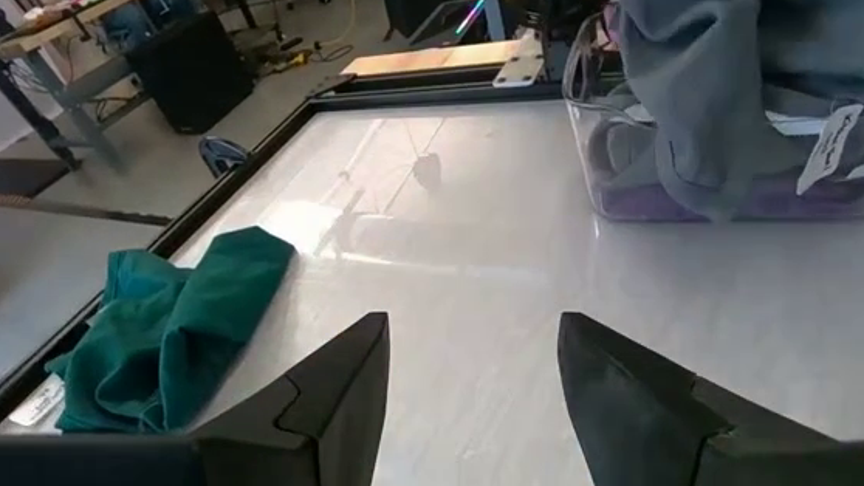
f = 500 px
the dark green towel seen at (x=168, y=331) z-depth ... 35.0 cm.
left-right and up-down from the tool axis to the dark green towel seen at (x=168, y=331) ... 19.8 cm to the left; 11.8 cm down.
